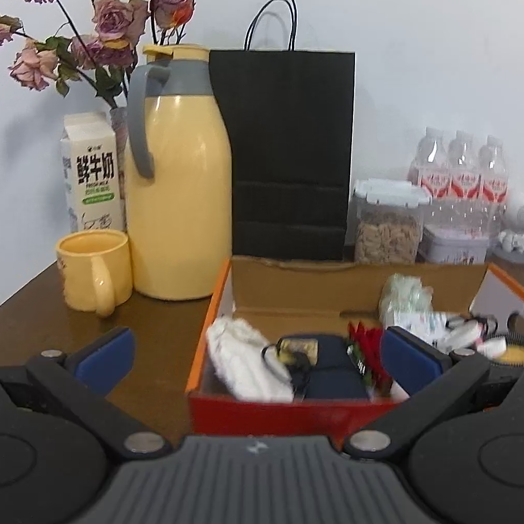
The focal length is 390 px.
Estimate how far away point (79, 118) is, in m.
0.520
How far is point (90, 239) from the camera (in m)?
0.488
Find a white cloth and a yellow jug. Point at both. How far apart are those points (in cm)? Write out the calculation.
White cloth: at (233, 342), depth: about 26.8 cm
Yellow jug: at (179, 156), depth: about 43.1 cm
Difference across the image: about 18.2 cm
Depth difference = 43.1 - 26.8 = 16.3 cm
Straight-line distance = sqrt(difference across the image^2 + depth difference^2) = sqrt(18.2^2 + 16.3^2) = 24.4 cm
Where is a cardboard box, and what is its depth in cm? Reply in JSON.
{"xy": [285, 298], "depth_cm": 44.6}
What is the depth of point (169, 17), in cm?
41.6
